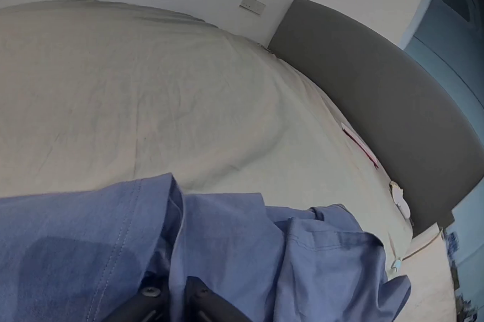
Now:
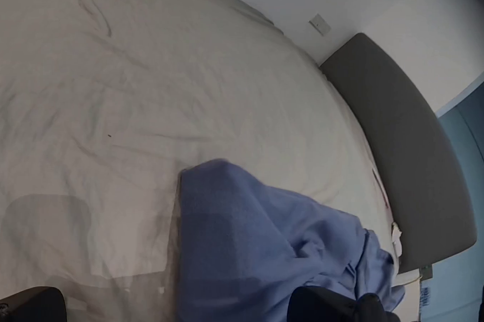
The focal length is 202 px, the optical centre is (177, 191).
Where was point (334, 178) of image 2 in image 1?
[233, 152]
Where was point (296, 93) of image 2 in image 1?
[184, 73]
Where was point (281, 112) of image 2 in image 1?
[123, 101]
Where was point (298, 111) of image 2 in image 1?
[170, 91]
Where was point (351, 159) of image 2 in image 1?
[293, 124]
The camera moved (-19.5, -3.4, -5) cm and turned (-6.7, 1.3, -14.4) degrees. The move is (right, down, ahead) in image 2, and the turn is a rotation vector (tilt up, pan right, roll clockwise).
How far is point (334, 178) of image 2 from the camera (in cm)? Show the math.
Match in image 1: (233, 152)
Lens distortion: too large to triangulate
Depth ≈ 28.0 cm
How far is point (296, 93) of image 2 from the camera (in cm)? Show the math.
Match in image 1: (184, 73)
Lens distortion: too large to triangulate
Depth ≈ 35.9 cm
